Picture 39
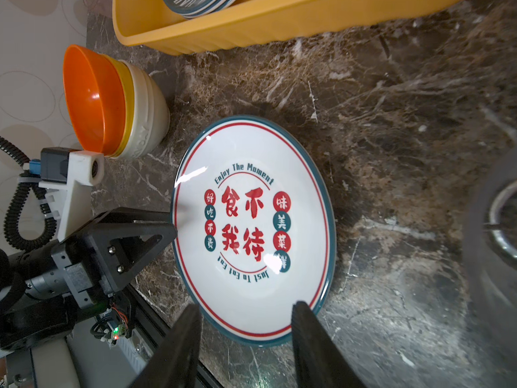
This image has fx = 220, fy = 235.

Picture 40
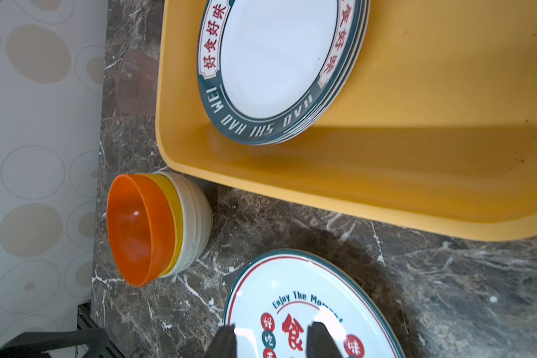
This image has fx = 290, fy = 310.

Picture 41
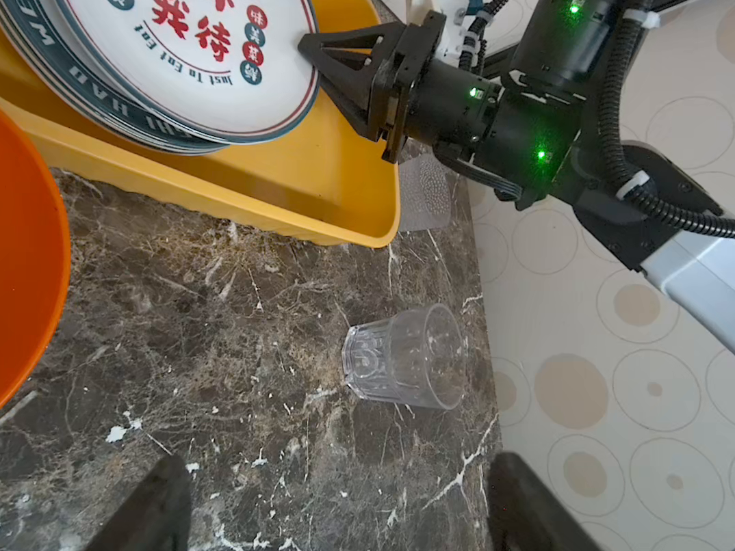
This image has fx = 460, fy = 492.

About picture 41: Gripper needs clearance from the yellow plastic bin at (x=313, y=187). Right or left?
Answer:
right
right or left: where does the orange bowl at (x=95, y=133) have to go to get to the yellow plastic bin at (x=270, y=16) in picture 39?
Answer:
right
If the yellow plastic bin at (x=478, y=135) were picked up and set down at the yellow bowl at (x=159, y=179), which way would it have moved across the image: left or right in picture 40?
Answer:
left
